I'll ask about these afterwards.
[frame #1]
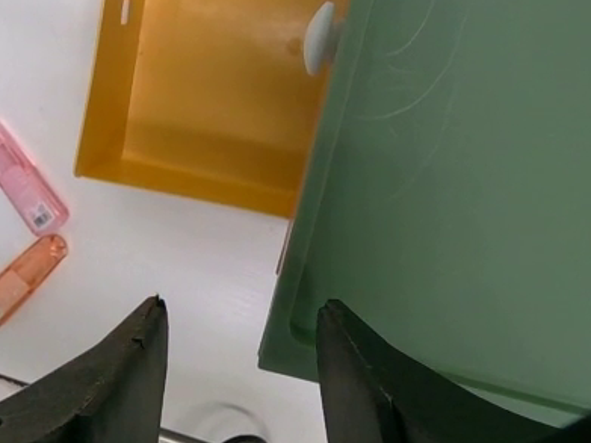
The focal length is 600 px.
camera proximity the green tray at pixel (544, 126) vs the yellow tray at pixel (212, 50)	the green tray
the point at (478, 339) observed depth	0.17 m
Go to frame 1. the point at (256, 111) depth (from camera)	0.36 m
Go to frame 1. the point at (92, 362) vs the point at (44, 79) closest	the point at (92, 362)
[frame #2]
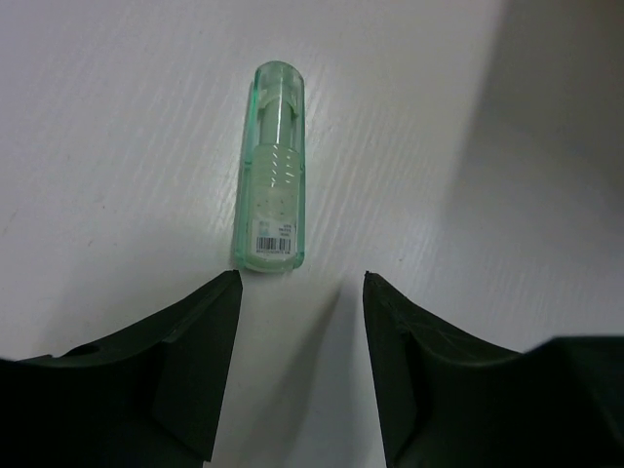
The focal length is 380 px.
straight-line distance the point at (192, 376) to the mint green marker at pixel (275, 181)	0.08 m
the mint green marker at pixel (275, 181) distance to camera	0.15 m
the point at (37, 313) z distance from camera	0.13 m
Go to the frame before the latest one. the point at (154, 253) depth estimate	0.39 m
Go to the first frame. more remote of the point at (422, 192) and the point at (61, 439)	the point at (422, 192)
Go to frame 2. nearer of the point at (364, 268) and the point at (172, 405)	the point at (172, 405)
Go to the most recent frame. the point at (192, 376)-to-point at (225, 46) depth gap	0.06 m
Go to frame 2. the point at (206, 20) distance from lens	0.15 m
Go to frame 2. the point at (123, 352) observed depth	0.07 m
